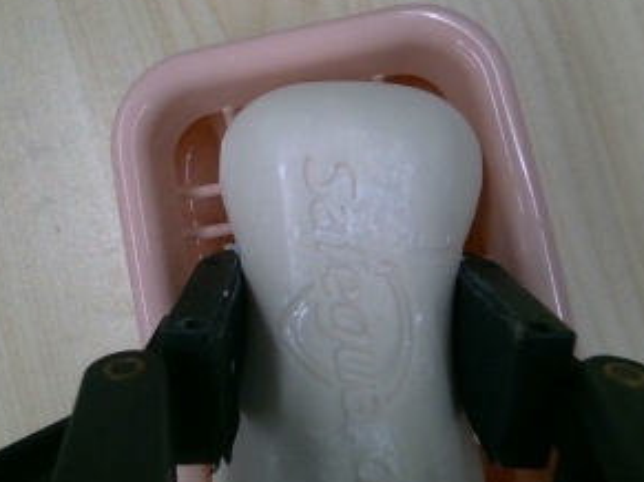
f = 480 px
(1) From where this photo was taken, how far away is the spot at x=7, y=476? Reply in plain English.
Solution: It's 58 millimeters away.
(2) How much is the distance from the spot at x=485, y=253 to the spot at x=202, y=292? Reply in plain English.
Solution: Roughly 53 millimeters in a straight line.
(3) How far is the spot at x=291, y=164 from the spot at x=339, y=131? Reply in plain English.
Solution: The distance is about 9 millimeters.
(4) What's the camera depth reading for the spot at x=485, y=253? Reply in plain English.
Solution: 92 millimeters or so.
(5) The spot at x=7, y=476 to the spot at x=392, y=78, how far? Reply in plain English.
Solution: The distance is about 98 millimeters.
